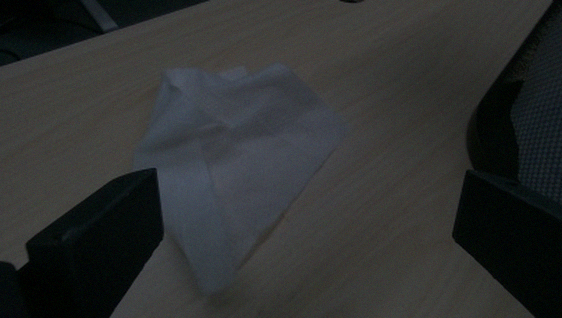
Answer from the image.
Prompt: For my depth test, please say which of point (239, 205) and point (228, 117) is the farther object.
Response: point (228, 117)

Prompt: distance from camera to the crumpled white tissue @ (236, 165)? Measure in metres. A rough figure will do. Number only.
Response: 0.23

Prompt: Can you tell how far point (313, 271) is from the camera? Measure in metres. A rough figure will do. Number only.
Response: 0.19

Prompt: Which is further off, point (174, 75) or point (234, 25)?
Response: point (234, 25)

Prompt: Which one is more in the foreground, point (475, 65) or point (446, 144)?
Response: point (446, 144)

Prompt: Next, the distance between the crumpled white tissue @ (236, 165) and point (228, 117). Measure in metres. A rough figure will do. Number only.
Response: 0.04

